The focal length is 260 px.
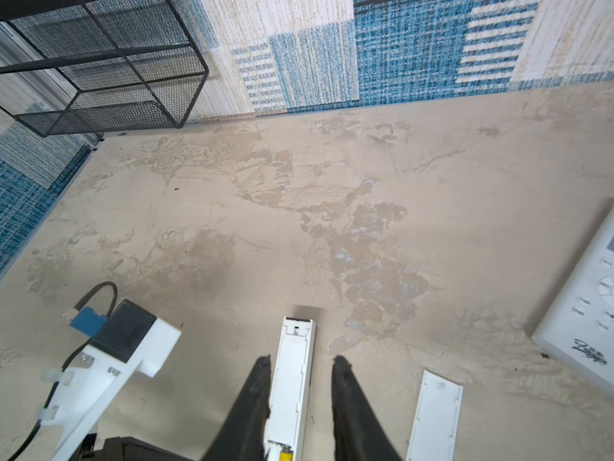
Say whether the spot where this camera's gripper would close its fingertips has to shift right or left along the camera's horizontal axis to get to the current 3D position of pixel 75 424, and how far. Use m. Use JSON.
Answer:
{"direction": "left", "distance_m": 0.130}

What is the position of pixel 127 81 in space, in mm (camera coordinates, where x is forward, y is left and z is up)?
(468, 332, 259)

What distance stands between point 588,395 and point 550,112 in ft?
0.97

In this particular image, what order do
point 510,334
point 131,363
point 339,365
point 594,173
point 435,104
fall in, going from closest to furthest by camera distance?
point 339,365 → point 131,363 → point 510,334 → point 594,173 → point 435,104

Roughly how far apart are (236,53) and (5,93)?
18.71 inches

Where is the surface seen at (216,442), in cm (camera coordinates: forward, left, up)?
(6.1, 2.2, -4.7)

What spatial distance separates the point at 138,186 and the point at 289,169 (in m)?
0.28

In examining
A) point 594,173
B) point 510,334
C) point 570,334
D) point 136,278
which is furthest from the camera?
point 136,278

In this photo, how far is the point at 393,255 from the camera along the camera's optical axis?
282mm

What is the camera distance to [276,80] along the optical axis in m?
0.44

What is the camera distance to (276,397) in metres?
0.22

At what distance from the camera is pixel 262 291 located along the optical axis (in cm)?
29.8

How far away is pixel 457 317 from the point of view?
0.24 metres

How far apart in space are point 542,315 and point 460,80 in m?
0.32

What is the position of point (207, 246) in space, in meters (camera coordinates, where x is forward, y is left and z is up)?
(0.350, 0.136, -0.020)

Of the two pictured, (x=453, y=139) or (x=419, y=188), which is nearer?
(x=419, y=188)

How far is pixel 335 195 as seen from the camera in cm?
33.9

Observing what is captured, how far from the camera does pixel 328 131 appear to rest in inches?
15.86

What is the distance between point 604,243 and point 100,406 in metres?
0.39

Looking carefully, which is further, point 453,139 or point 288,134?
point 288,134

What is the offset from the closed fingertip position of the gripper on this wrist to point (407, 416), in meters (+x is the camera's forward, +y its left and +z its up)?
(0.119, -0.085, -0.092)

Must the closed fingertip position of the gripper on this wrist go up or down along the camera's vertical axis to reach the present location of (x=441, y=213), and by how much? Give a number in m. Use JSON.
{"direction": "up", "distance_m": 0.068}

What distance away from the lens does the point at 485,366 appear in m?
0.22

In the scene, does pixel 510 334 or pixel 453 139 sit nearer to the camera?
pixel 510 334

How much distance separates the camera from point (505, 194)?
0.937 ft

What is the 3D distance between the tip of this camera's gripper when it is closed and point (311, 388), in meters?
0.17

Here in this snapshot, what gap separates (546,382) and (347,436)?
0.23 meters
